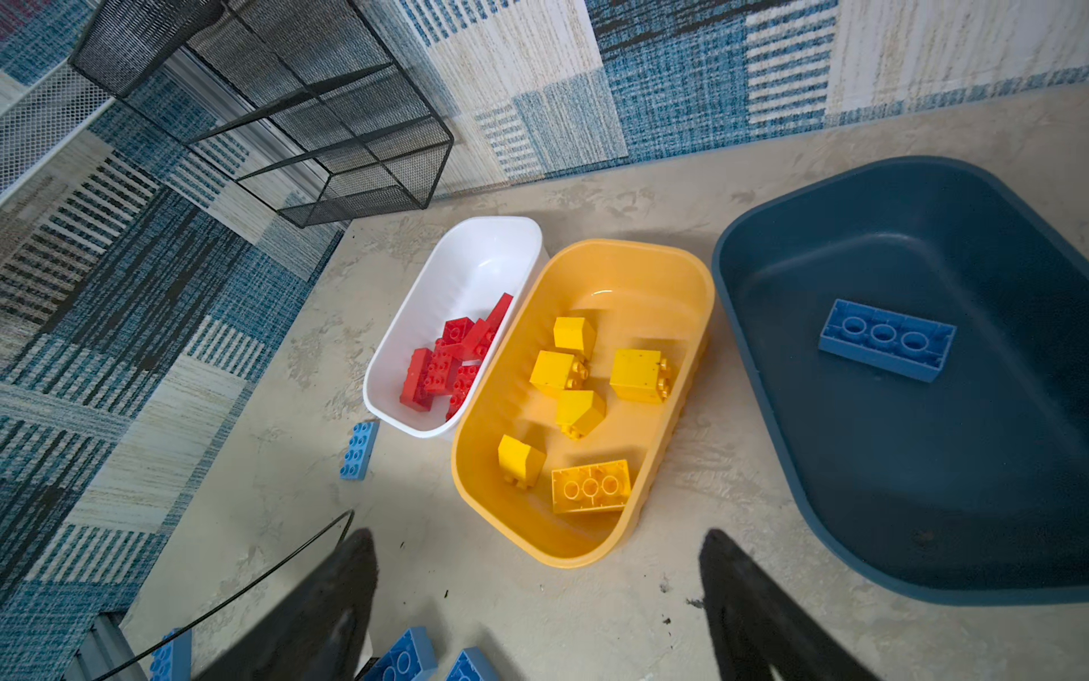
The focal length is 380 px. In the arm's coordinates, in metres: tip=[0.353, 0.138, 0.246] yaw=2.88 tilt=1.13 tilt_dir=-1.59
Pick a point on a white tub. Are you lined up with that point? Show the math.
White tub: pixel (489, 256)
Spot straight below the gripper: (686, 594)
Offset right in the image ≈ -0.168 m
Offset up in the image ≈ 0.358 m
Image right, in the arm's axes = (cos(yaw), sin(yaw)) = (cos(2.88), sin(2.88)) = (-0.966, 0.259)
Image up, in the arm's axes = (-sin(yaw), cos(yaw)) = (-0.259, -0.966)
Move = offset right × image right + offset up × image up = -0.168 × (-0.966, 0.259) + 0.358 × (-0.259, -0.966) = (0.070, -0.389) m
Target = tip + move = (0.353, 0.138) + (0.070, -0.389) = (0.423, -0.251) m
Length of the move = √(0.070² + (-0.389)²) = 0.395 m
Lined up (within 0.02 m)? 0.395 ≥ 0.02, so no
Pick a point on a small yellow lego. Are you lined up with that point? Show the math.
Small yellow lego: pixel (641, 367)
Spot straight below the gripper: (686, 594)
Offset right in the image ≈ 0.003 m
Offset up in the image ≈ 0.148 m
Image right, in the arm's axes = (cos(yaw), sin(yaw)) = (cos(2.88), sin(2.88)) = (-0.966, 0.259)
Image up, in the arm's axes = (-sin(yaw), cos(yaw)) = (-0.259, -0.966)
Move = offset right × image right + offset up × image up = 0.003 × (-0.966, 0.259) + 0.148 × (-0.259, -0.966) = (-0.041, -0.142) m
Target = tip + move = (0.353, 0.138) + (-0.041, -0.142) = (0.312, -0.004) m
Length of the move = √((-0.041)² + (-0.142)²) = 0.148 m
Lined up (within 0.02 m)? 0.148 ≥ 0.02, so no
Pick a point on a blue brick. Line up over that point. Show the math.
Blue brick: pixel (357, 457)
Spot straight below the gripper: (686, 594)
Offset right in the image ≈ -0.343 m
Offset up in the image ≈ 0.137 m
Image right, in the arm's axes = (cos(yaw), sin(yaw)) = (cos(2.88), sin(2.88)) = (-0.966, 0.259)
Image up, in the arm's axes = (-sin(yaw), cos(yaw)) = (-0.259, -0.966)
Move = offset right × image right + offset up × image up = -0.343 × (-0.966, 0.259) + 0.137 × (-0.259, -0.966) = (0.296, -0.221) m
Target = tip + move = (0.353, 0.138) + (0.296, -0.221) = (0.649, -0.083) m
Length of the move = √(0.296² + (-0.221)²) = 0.369 m
Already lined up (within 0.02 m)? 0.369 ≥ 0.02, so no
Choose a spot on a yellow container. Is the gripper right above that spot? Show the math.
Yellow container: pixel (641, 289)
Spot straight below the gripper: (686, 594)
Offset right in the image ≈ 0.013 m (measured in the arm's xy plane; from this camera angle, the point appears left of the landing spot)
Offset up in the image ≈ 0.236 m
Image right, in the arm's axes = (cos(yaw), sin(yaw)) = (cos(2.88), sin(2.88)) = (-0.966, 0.259)
Image up, in the arm's axes = (-sin(yaw), cos(yaw)) = (-0.259, -0.966)
Move = offset right × image right + offset up × image up = 0.013 × (-0.966, 0.259) + 0.236 × (-0.259, -0.966) = (-0.074, -0.225) m
Target = tip + move = (0.353, 0.138) + (-0.074, -0.225) = (0.279, -0.087) m
Length of the move = √((-0.074)² + (-0.225)²) = 0.237 m
Lined up (within 0.02 m)? 0.237 ≥ 0.02, so no
